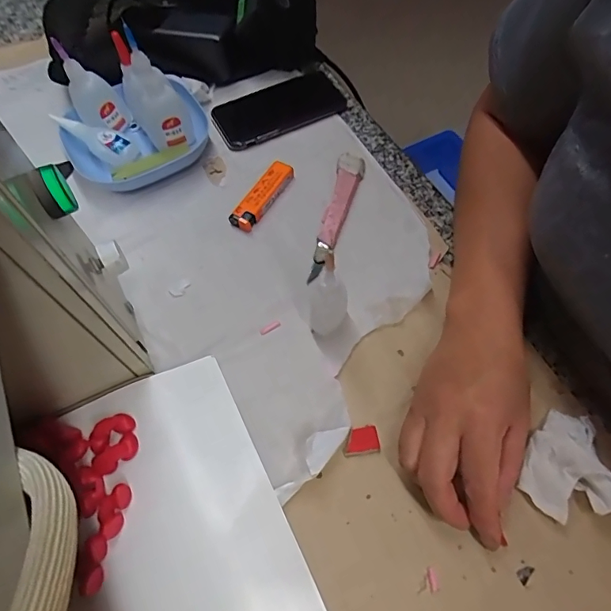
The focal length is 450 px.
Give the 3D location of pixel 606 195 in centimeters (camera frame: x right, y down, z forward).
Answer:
(16.6, -6.1, 24.8)

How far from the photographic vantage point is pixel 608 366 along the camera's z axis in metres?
0.302

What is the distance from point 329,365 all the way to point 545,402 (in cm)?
16.3

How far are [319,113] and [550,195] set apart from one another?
28.7cm

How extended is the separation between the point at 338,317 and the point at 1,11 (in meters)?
0.674

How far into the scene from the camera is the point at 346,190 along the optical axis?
0.426m

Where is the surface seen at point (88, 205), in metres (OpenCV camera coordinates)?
(-0.207, -0.096, 0.431)

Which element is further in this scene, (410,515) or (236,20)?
(236,20)

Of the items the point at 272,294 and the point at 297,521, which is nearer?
the point at 297,521

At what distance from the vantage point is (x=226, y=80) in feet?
1.676

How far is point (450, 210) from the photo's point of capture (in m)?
0.425

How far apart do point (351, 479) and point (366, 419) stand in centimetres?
4.3

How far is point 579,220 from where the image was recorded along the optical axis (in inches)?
10.25

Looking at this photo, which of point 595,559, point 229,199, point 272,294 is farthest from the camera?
point 229,199

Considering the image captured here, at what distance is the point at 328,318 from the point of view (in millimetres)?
372

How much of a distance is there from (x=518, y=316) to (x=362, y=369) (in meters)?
0.120

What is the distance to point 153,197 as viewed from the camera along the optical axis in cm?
44.5

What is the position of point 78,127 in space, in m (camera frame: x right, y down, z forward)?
(-0.227, -0.178, 0.451)

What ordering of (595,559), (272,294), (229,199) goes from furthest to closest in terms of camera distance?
1. (229,199)
2. (272,294)
3. (595,559)

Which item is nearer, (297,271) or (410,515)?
(410,515)

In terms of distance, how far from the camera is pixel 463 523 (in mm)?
287

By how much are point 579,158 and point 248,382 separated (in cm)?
26.4

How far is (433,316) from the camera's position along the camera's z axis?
1.204 ft
